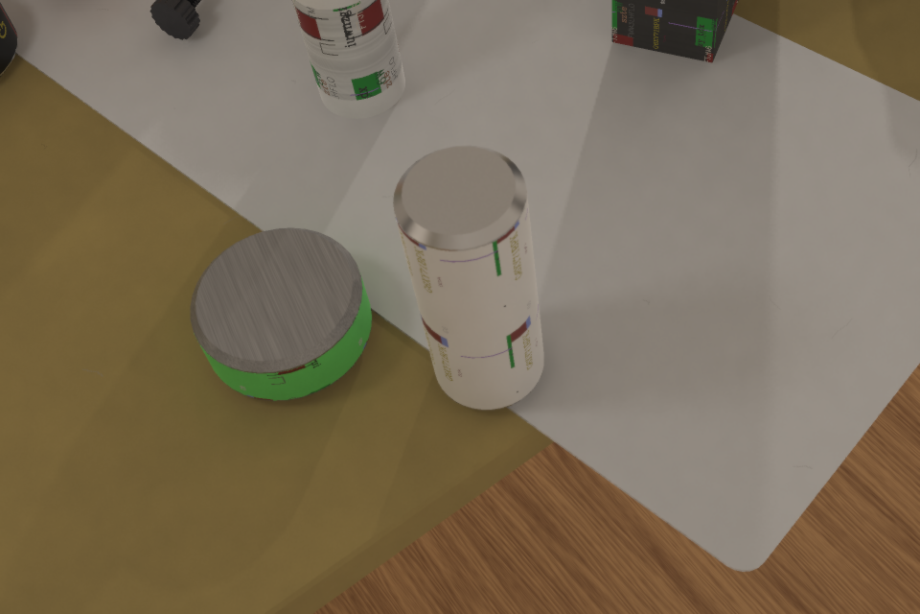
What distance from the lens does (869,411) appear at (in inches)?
21.02

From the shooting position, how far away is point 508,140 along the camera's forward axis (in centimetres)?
65.1

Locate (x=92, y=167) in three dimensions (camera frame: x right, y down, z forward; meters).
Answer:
(-0.212, -0.081, 0.678)

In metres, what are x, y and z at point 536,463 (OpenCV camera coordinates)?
(0.091, 0.187, 1.403)

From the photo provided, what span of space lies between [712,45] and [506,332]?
0.249 meters

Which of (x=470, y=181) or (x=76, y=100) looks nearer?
(x=470, y=181)

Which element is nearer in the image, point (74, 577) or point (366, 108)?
point (74, 577)

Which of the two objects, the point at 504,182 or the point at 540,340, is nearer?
the point at 504,182

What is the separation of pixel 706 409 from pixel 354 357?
0.556 ft

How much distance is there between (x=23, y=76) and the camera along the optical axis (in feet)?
2.391

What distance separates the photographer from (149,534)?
542 mm

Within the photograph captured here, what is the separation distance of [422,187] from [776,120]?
0.261m

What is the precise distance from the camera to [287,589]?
52.0 centimetres

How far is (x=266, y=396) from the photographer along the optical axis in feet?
1.854

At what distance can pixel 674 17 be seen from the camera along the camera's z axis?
0.649m

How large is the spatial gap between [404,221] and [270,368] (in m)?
0.127

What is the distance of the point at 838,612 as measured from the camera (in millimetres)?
1263
